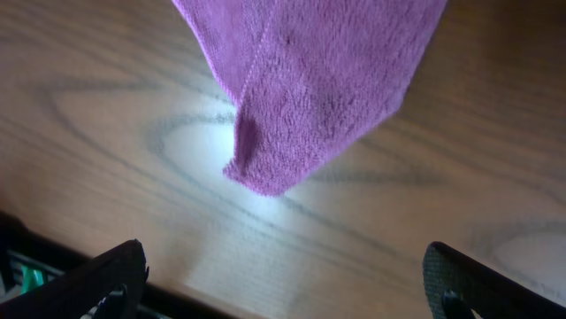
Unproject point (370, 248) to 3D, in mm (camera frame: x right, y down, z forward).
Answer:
(64, 64, 203)

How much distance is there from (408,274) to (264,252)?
107mm

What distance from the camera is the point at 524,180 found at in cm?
16.0

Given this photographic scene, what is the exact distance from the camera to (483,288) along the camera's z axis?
6.7cm

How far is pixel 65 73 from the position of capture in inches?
8.11

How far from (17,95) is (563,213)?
1.259 feet

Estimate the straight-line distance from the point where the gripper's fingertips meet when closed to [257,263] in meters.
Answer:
0.15

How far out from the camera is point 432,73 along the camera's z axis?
0.15 meters

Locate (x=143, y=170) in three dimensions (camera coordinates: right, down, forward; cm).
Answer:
(-10.7, 1.0, 22.4)

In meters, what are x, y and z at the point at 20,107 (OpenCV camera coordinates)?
(-0.209, -0.041, 0.229)

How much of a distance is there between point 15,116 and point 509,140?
353mm

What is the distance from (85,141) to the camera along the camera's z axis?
0.744 feet

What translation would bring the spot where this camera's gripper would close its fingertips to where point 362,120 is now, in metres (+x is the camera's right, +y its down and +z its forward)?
(0.042, -0.054, 0.054)

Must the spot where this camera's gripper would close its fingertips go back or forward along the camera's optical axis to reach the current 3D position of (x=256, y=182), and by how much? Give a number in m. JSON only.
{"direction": "forward", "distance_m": 0.080}

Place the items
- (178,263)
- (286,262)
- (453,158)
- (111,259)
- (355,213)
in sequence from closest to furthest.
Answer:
(111,259)
(453,158)
(355,213)
(286,262)
(178,263)

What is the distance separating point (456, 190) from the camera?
172 millimetres

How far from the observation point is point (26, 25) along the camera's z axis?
0.20 metres

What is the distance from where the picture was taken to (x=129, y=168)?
22.7cm

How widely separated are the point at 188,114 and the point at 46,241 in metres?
0.24

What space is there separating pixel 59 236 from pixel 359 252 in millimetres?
289

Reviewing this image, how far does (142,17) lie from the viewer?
0.18 m

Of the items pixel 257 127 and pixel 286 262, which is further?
pixel 286 262

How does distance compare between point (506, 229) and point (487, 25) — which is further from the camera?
point (506, 229)

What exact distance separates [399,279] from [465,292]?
0.493 ft

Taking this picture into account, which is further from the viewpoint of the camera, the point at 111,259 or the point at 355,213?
the point at 355,213

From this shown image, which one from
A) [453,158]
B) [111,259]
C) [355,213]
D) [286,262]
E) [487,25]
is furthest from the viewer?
[286,262]

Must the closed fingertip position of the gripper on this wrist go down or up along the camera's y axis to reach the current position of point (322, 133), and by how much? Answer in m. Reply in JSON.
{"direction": "up", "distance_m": 0.048}
